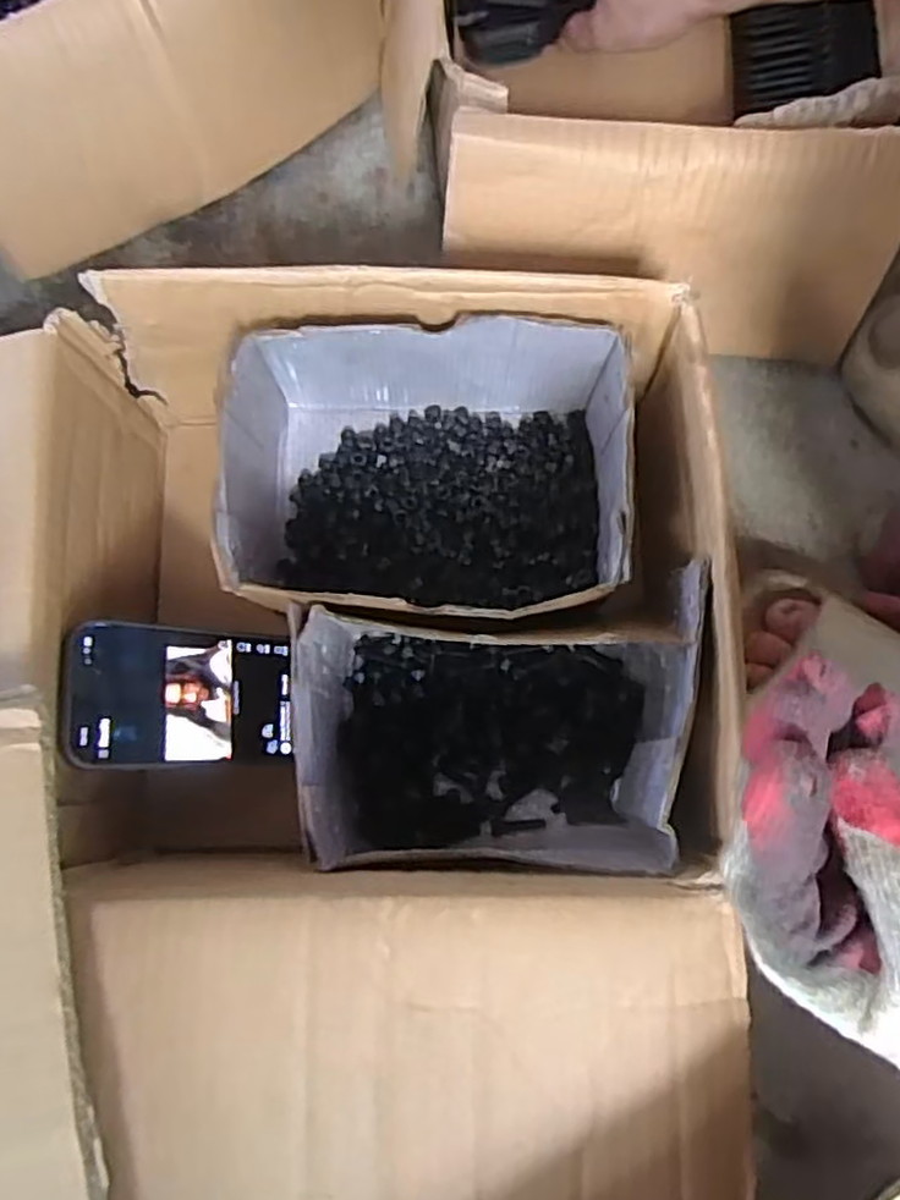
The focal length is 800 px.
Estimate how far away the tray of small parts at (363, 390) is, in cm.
44.8
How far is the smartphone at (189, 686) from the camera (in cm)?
41.2
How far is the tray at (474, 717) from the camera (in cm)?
42.3
